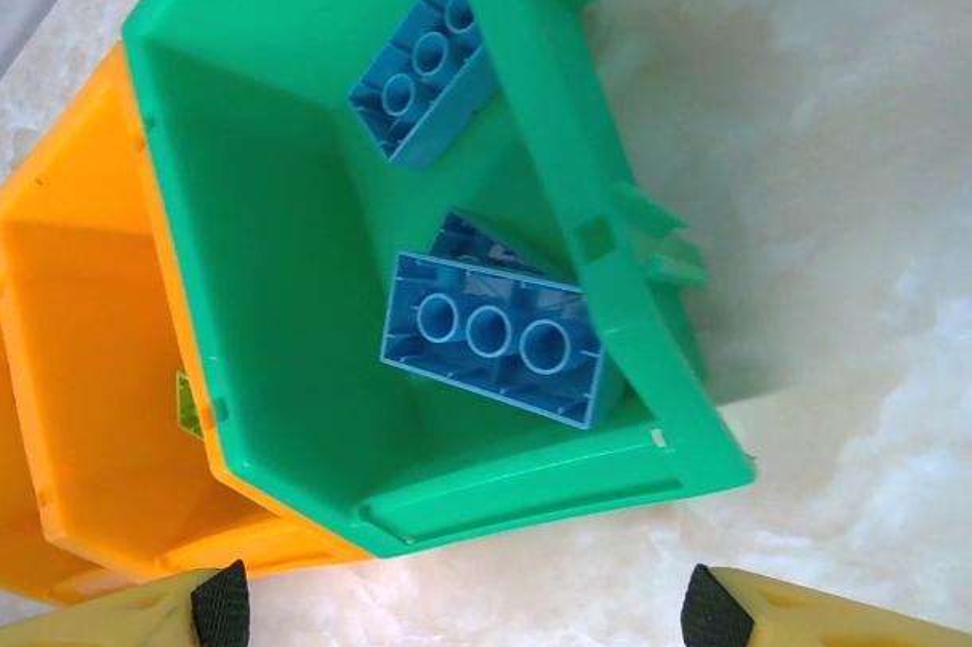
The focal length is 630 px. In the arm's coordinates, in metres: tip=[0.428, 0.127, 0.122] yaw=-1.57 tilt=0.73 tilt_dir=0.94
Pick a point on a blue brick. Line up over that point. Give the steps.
Blue brick: at (429, 82)
Where the gripper would land: (643, 494)
Error right in the picture ≈ -0.071 m
Error up in the picture ≈ 0.118 m
Picture right, in the arm's axes = (cos(yaw), sin(yaw)) = (cos(-1.57), sin(-1.57)) = (0.001, -1.000)
Picture up, in the arm's axes = (-sin(yaw), cos(yaw)) = (1.000, 0.001)
Move = error right * picture right + error up * picture up = -0.071 * (0.001, -1.000) + 0.118 * (1.000, 0.001) = (0.118, 0.071) m
Goal = tip + move = (0.428, 0.127) + (0.118, 0.071) = (0.546, 0.198) m
Distance to move = sqrt(0.118^2 + 0.071^2) = 0.138 m
Already lined up (within 0.02 m)? 0.138 >= 0.02, so no
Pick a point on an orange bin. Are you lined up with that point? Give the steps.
Orange bin: at (130, 495)
Where the gripper would land: (643, 494)
Error right in the picture ≈ -0.208 m
Error up in the picture ≈ -0.027 m
Picture right, in the arm's axes = (cos(yaw), sin(yaw)) = (cos(-1.57), sin(-1.57)) = (0.001, -1.000)
Picture up, in the arm's axes = (-sin(yaw), cos(yaw)) = (1.000, 0.001)
Move = error right * picture right + error up * picture up = -0.208 * (0.001, -1.000) + (-0.027) * (1.000, 0.001) = (-0.027, 0.208) m
Goal = tip + move = (0.428, 0.127) + (-0.027, 0.208) = (0.401, 0.335) m
Distance to move = sqrt((-0.027)^2 + 0.208^2) = 0.210 m
Lined up (within 0.02 m)? 0.210 >= 0.02, so no
